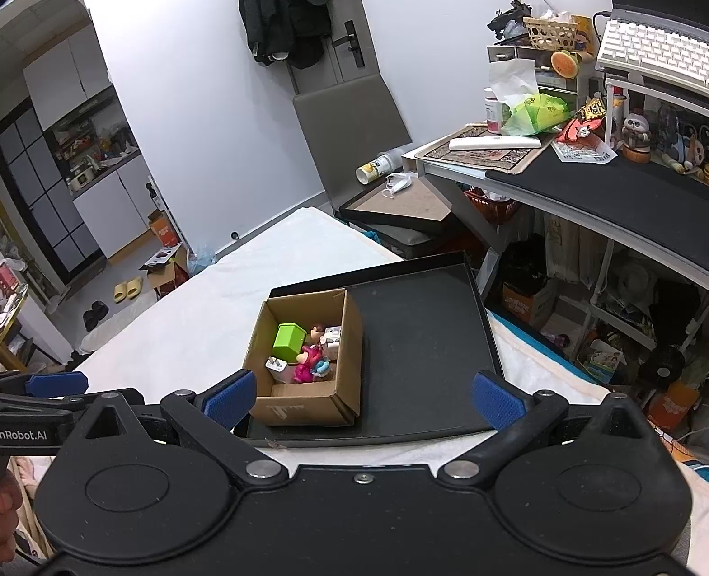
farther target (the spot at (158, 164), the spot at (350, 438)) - The spot at (158, 164).
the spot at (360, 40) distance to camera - 41.9 inches.
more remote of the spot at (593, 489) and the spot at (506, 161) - The spot at (506, 161).
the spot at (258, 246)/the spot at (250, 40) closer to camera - The spot at (258, 246).
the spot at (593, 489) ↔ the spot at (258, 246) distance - 38.5 inches.
